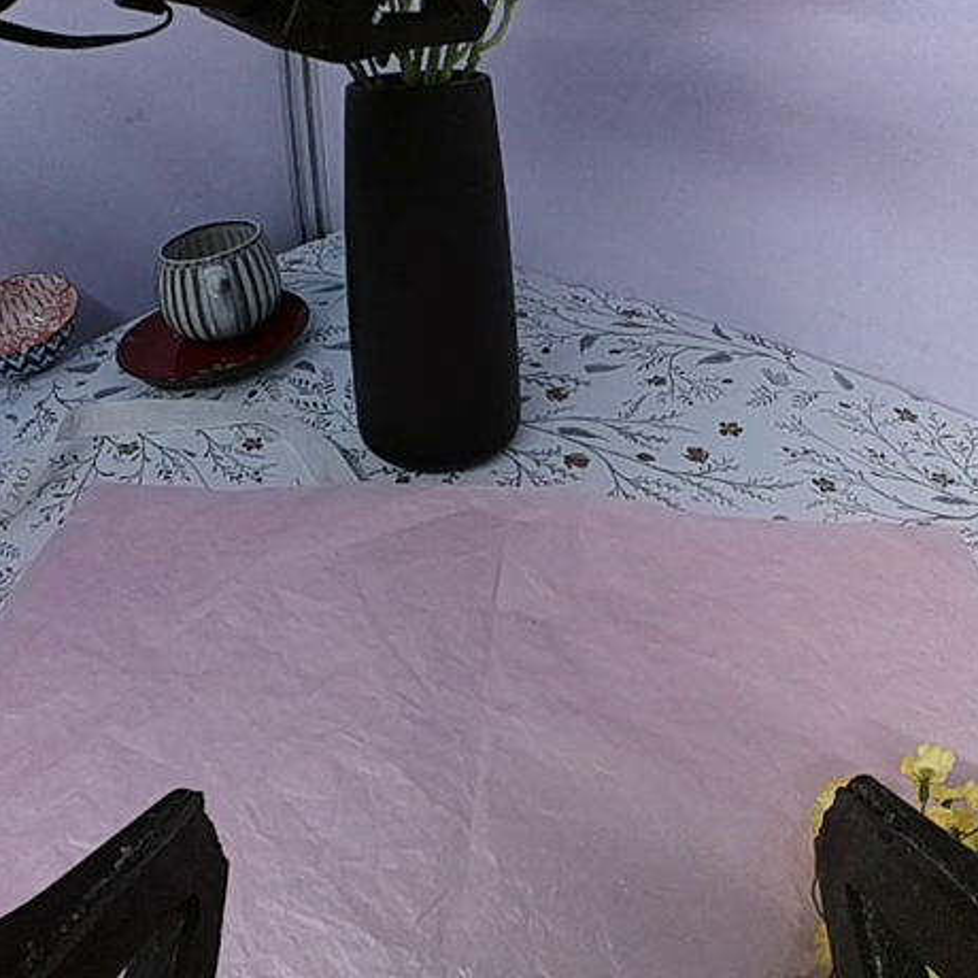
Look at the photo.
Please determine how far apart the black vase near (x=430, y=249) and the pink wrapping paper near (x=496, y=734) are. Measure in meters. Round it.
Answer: Approx. 0.22 meters.
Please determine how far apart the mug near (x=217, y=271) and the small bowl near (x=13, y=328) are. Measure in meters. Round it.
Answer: Approx. 0.25 meters.
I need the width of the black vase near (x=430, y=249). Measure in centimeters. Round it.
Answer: Approx. 8 centimeters.
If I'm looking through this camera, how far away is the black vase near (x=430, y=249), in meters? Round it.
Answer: Approx. 0.34 meters.
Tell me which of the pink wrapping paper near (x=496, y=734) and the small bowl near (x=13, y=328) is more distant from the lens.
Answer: The small bowl.
